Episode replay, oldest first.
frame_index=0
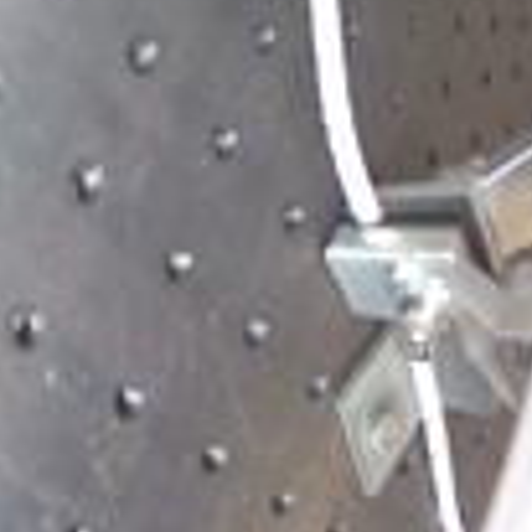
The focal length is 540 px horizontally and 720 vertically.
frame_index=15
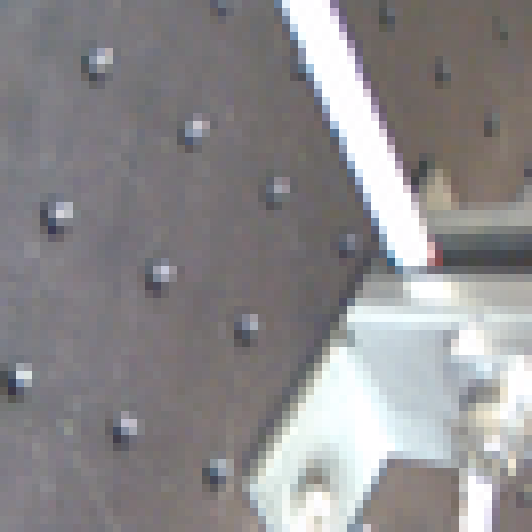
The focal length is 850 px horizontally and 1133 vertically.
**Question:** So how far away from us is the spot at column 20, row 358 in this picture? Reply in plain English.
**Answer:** 0.149m, roughly.

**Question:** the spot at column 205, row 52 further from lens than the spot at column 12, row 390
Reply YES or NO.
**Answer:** YES

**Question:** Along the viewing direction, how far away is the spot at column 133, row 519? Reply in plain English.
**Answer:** Roughly 0.164m from the viewpoint.

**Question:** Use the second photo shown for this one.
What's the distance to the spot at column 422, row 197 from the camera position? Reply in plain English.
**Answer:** I'd say 0.219m.

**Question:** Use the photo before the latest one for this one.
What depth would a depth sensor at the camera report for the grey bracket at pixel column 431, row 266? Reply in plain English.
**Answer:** It's 0.117m away.

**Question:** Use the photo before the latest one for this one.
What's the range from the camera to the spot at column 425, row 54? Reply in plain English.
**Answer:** 0.177m.

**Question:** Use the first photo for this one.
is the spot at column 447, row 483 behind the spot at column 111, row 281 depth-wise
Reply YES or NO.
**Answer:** YES

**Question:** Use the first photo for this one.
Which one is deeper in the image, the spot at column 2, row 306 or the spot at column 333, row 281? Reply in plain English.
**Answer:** The spot at column 333, row 281 lies farther out.

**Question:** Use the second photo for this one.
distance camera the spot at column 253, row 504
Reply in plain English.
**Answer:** It's roughly 0.184m from the lens.

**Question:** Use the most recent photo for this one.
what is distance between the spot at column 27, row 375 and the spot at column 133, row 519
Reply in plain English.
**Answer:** ~0.032m

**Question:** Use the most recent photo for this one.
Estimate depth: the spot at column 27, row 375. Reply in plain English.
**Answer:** Roughly 0.150m.

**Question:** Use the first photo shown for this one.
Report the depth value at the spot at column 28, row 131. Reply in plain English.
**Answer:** That's 0.092m.

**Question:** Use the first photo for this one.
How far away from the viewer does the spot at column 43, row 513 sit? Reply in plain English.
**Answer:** It's 0.094m away.

